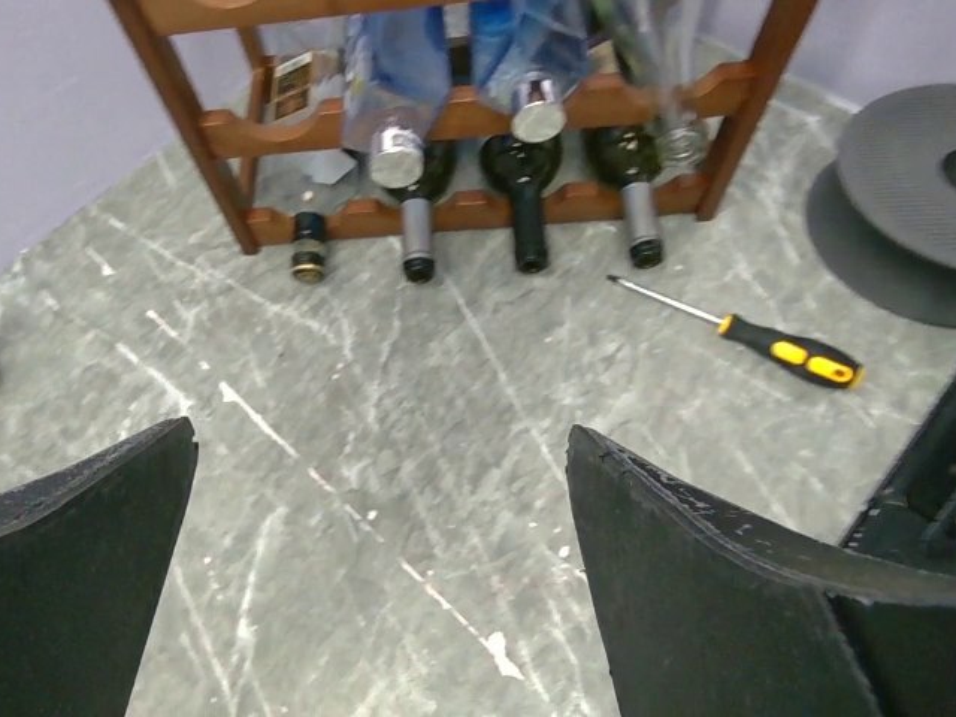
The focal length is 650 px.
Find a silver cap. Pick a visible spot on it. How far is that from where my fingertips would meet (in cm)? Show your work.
Where the fingertips would meet: at (379, 438), depth ≈ 14.9 cm
Silver cap: at (537, 100), depth ≈ 41.4 cm
Ahead = object depth - fingertip depth = 41.4 - 14.9 = 26.5 cm
Right of the fingertips ≈ 9.0 cm
Down from the fingertips ≈ -18.6 cm
Straight-line distance = √(ahead² + right² + down²) = √(26.5² + 9.0² + (-18.6)²) = 33.6 cm
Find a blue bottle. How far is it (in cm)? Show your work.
Pixel: (528, 33)
Opposite edges: (474, 73), (588, 66)
Apparent size = √((588 - 474)² + (73 - 66)²) = 114 px
True size ≈ 7.9 cm
Depth = focal length · true size / apparent size = 650 · 7.9 / 114 = 45.0 cm
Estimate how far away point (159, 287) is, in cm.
60.5
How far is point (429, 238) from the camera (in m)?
0.555
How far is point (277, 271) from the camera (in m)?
0.599
